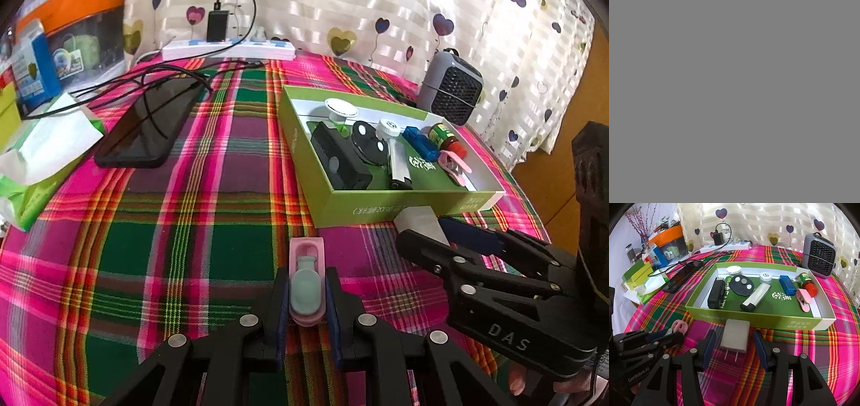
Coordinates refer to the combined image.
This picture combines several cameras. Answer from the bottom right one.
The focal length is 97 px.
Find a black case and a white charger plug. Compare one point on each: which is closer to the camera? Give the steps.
Black case: pixel (715, 292), depth ≈ 15.6 cm
White charger plug: pixel (735, 335), depth ≈ 11.6 cm
Comparison: 11.6 < 15.6
Closer to the camera: white charger plug
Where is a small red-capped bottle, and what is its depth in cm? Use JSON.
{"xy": [807, 282], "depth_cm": 15.0}
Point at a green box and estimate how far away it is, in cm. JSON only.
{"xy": [765, 321], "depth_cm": 12.0}
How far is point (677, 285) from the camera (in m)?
0.235
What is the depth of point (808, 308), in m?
0.135
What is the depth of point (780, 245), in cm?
38.6
